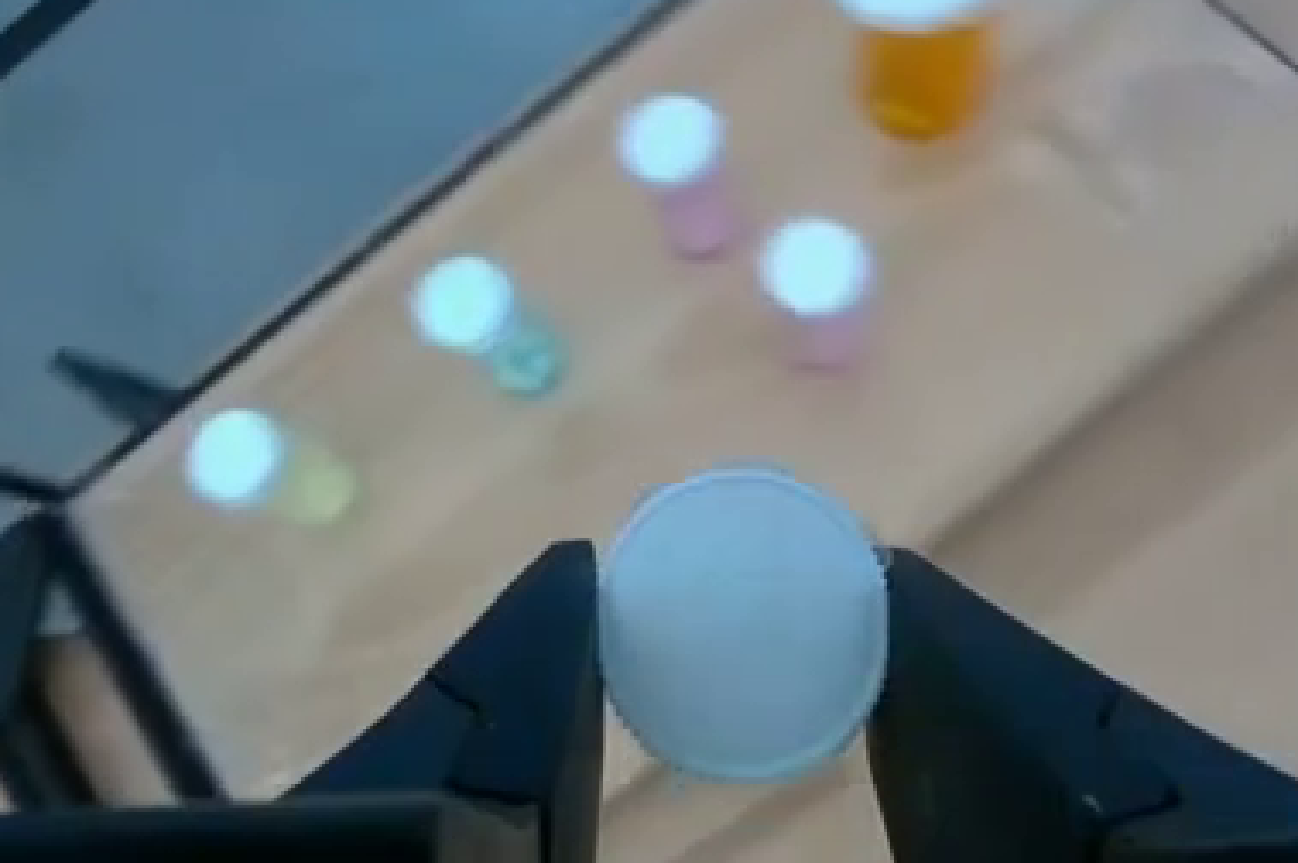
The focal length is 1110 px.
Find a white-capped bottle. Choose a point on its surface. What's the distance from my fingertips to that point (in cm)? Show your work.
Where the fingertips would meet: pixel (742, 617), depth ≈ 11.0 cm
White-capped bottle: pixel (741, 621), depth ≈ 9.9 cm
Forward = object depth − fingertip depth = 9.9 − 11.0 = -1.1 cm
Right of the fingertips ≈ -0.1 cm
Down from the fingertips ≈ -0.1 cm
Distance = √(forward² + right² + down²) = √((-1.1)² + (-0.1)² + (-0.1)²) = 1.1 cm
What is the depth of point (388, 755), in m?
0.067
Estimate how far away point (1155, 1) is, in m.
0.355
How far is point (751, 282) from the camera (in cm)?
36.0
